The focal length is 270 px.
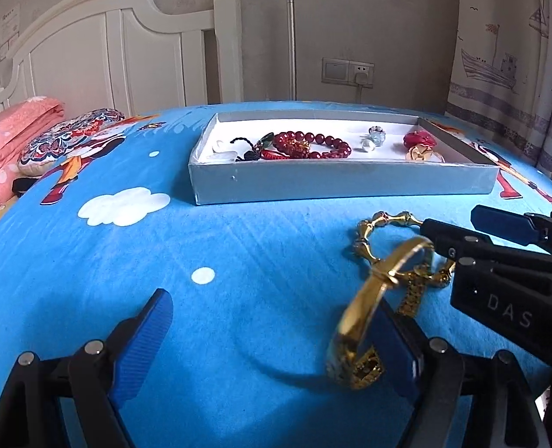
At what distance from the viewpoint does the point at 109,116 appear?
2.020 ft

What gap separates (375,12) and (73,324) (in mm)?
1001

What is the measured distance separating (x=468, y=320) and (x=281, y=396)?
10.1 centimetres

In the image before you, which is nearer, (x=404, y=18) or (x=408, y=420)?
(x=408, y=420)

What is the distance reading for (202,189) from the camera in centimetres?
18.7

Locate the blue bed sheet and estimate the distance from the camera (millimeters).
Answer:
(224,249), 156 millimeters

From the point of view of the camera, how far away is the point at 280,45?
737 mm

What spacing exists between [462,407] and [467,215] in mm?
163

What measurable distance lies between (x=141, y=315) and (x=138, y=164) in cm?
23.4

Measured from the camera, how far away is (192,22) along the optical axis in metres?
0.66

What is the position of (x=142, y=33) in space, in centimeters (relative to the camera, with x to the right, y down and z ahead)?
(-46.0, -66.7, 68.0)

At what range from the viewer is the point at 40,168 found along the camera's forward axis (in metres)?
0.48

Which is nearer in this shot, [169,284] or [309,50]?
[169,284]

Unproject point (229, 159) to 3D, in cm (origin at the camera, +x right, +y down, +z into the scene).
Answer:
(-4.6, -6.4, 25.6)

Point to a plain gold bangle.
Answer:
(372, 305)

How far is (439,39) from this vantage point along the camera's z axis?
0.63 meters

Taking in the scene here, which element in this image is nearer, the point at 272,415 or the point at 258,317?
the point at 272,415

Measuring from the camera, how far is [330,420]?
0.256 feet

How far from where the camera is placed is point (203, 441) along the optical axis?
0.07 meters
